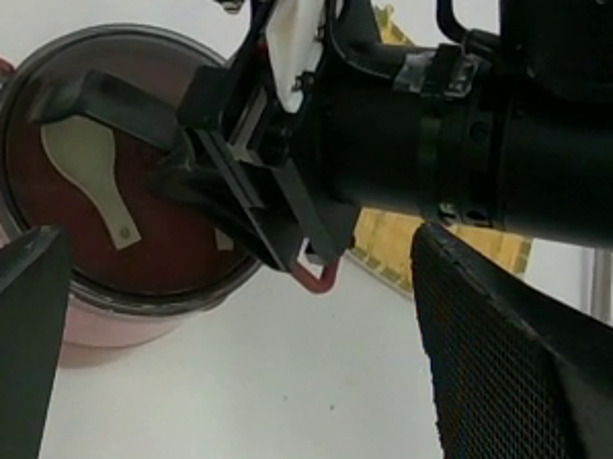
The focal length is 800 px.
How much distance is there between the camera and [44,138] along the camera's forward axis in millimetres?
349

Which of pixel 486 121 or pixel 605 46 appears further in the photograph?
pixel 486 121

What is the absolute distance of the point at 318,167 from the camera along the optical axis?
0.871 ft

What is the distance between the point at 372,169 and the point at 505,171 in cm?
4.2

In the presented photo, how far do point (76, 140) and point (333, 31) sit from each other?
0.159 m

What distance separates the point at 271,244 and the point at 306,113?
0.232 feet

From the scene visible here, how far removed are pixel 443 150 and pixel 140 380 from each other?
0.331m

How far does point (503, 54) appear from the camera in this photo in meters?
0.227

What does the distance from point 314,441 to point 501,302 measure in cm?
47.0

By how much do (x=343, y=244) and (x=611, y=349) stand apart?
214 millimetres

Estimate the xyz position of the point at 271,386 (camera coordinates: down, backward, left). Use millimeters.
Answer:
(105, -556, 25)

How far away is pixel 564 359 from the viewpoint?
3.54 inches

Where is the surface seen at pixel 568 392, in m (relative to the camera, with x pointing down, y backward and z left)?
(0.016, -0.084, -0.026)

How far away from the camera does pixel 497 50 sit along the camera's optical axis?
0.231 m

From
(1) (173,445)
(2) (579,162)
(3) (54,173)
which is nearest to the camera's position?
(2) (579,162)

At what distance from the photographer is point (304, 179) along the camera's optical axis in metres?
0.257

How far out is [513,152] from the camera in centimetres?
23.5

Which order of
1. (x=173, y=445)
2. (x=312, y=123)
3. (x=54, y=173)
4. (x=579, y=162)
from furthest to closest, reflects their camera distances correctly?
(x=173, y=445)
(x=54, y=173)
(x=312, y=123)
(x=579, y=162)

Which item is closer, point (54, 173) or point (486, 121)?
point (486, 121)

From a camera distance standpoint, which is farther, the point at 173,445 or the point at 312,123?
the point at 173,445

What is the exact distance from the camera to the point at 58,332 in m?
0.144

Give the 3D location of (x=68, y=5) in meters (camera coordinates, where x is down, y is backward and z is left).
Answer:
(-0.167, -0.570, 0.177)

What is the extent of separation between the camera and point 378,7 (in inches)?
28.23
